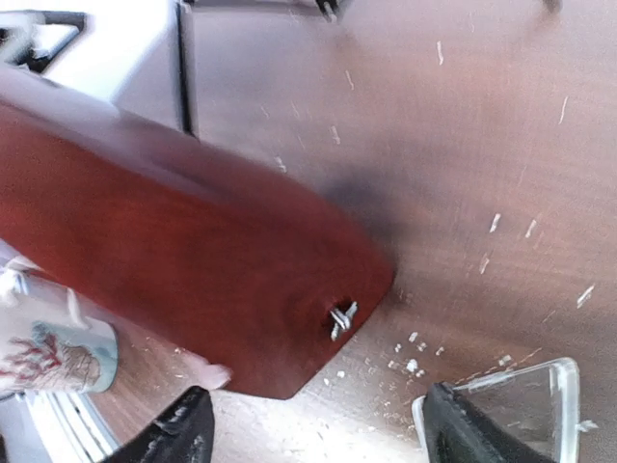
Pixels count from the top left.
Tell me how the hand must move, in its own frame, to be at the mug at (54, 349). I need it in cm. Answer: left by 21.1 cm, down by 8.1 cm, forward by 7.8 cm
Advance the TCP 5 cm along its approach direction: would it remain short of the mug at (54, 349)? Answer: yes
